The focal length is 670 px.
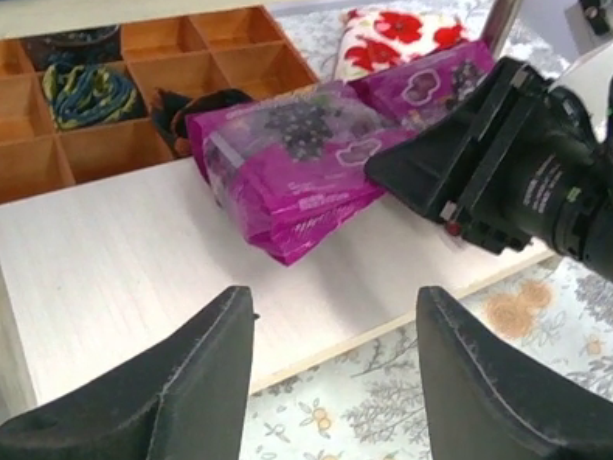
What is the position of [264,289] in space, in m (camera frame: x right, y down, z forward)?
(-0.028, 0.041, 0.467)

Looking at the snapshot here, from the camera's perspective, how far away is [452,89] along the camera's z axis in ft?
1.789

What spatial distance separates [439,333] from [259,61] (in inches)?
24.70

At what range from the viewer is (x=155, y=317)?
43.8cm

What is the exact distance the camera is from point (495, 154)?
0.341m

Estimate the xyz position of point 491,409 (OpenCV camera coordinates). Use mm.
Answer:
(22, 21, 77)

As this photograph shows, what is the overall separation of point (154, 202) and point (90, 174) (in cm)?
10.0

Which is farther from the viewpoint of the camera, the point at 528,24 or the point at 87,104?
the point at 528,24

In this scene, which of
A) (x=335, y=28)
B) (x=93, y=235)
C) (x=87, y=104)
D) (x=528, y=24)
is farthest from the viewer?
(x=528, y=24)

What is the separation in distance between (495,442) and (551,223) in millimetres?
276

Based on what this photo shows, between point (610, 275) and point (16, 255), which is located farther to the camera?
point (16, 255)

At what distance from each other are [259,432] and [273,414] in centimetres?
1.7

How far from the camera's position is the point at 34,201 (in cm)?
48.4

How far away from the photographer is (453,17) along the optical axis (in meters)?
0.822

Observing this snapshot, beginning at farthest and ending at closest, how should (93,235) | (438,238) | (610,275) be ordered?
(438,238), (93,235), (610,275)

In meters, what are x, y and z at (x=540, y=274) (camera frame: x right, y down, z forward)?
(0.218, 0.041, 0.607)

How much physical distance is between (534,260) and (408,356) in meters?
0.132

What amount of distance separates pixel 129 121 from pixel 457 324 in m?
0.501

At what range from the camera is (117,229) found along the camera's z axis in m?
0.481

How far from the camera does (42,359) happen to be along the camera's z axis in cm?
40.7

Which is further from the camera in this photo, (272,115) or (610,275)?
(272,115)

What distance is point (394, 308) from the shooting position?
47.4 cm

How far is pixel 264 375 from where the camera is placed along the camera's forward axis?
16.73 inches
